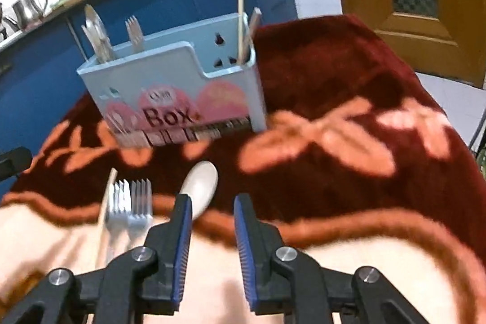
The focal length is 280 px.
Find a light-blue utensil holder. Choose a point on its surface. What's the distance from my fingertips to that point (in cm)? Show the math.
Where the fingertips would meet: at (213, 208), depth ≈ 12.9 cm
Light-blue utensil holder: at (186, 89), depth ≈ 26.2 cm
Forward = object depth - fingertip depth = 26.2 - 12.9 = 13.3 cm
Right of the fingertips ≈ -2.5 cm
Down from the fingertips ≈ -7.8 cm
Distance = sqrt(forward^2 + right^2 + down^2) = sqrt(13.3^2 + (-2.5)^2 + (-7.8)^2) = 15.6 cm
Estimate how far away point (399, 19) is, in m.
1.072
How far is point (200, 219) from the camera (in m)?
0.210
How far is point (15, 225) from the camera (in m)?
0.273
